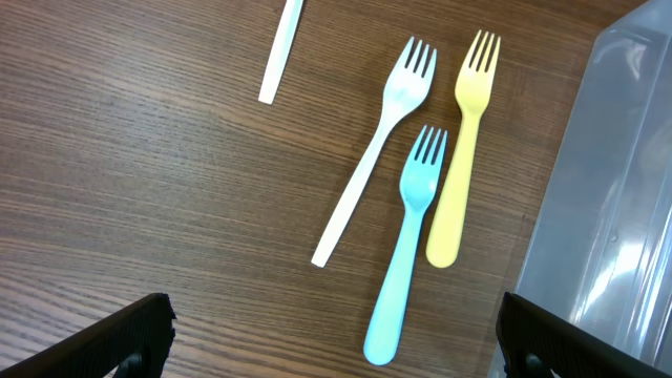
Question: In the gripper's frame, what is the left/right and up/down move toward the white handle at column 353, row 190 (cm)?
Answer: Move 1.2 cm right and 2.8 cm down.

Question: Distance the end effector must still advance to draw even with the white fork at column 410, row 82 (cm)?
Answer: Around 15.7 cm to go.

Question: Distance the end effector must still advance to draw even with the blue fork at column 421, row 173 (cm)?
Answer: Around 13.9 cm to go.

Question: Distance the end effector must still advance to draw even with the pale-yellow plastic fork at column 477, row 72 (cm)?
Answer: Around 17.4 cm to go.

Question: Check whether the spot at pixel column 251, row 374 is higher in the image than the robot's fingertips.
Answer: Nope.

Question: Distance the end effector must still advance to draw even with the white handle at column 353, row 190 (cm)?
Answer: Around 13.2 cm to go.

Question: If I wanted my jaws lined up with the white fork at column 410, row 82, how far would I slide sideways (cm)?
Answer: Around 4.8 cm right.

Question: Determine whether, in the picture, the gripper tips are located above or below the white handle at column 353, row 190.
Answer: The gripper tips appear below the white handle at column 353, row 190 in the picture.

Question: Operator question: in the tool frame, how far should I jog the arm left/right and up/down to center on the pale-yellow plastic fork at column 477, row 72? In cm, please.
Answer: You'd move 9.7 cm right and 4.2 cm up.

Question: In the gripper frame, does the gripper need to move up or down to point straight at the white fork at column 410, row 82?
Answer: It's up.

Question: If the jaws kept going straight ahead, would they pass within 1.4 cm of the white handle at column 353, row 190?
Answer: Nope.

